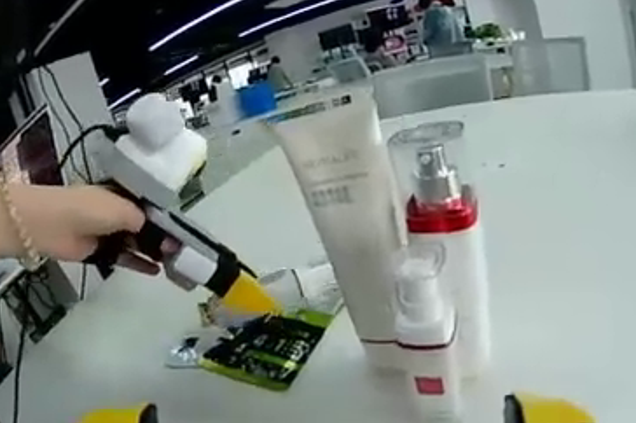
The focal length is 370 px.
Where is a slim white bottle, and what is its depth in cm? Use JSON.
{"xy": [425, 312], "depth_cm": 15.7}
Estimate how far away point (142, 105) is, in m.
0.232
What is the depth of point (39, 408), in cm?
31.4
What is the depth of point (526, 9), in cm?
196.5
